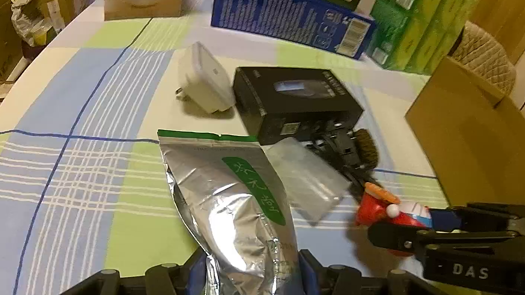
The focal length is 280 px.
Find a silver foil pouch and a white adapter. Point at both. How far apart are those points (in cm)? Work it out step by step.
Silver foil pouch: at (227, 193), depth ≈ 14.6 cm
White adapter: at (205, 82), depth ≈ 24.0 cm
Difference across the image ≈ 10.4 cm
Depth difference = 24.0 - 14.6 = 9.4 cm
Distance = √(difference across the image² + depth difference²) = √(10.4² + 9.4²) = 14.0 cm
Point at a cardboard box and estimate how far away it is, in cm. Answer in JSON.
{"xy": [244, 5], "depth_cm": 37.3}
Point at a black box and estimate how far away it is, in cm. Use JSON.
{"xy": [281, 102], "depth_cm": 25.1}
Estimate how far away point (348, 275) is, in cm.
9.3
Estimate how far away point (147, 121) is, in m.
0.26
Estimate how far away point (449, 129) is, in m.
0.30
